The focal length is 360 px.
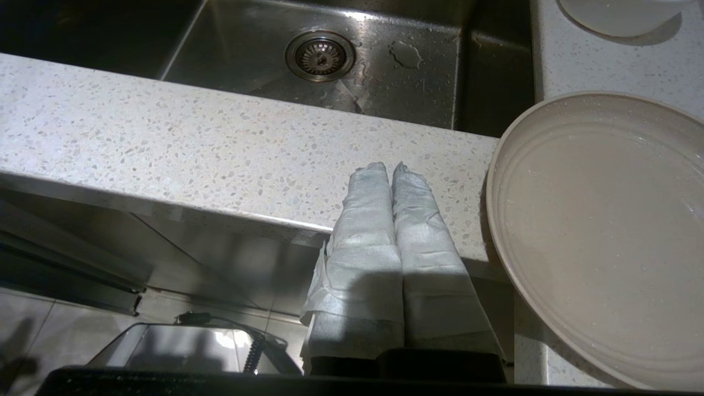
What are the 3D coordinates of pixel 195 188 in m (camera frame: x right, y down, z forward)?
(-0.113, -0.008, 0.252)

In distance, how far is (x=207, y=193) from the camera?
0.250 m

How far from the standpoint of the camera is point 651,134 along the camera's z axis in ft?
0.872

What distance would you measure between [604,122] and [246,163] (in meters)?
0.276

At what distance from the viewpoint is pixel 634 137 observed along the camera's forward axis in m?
0.269

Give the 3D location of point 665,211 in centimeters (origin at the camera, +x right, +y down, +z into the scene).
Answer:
(22.3, 0.8, 24.9)

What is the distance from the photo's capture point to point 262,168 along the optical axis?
0.261 meters

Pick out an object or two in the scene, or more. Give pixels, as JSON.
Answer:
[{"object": "cream plate", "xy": [599, 231]}, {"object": "sink", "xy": [385, 83]}, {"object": "counter", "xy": [165, 137]}]

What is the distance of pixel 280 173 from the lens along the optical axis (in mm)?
259

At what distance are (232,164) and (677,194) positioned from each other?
32.6 cm

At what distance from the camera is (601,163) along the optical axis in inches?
10.49

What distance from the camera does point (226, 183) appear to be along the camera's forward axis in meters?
0.255

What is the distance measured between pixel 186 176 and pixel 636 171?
1.098 ft

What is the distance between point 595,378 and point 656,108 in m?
0.199

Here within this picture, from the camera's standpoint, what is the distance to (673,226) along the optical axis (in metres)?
0.244
